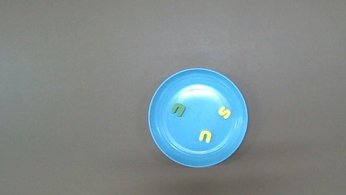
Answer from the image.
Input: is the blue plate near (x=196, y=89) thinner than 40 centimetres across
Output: Yes
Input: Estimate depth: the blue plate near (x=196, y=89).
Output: 54.3 centimetres
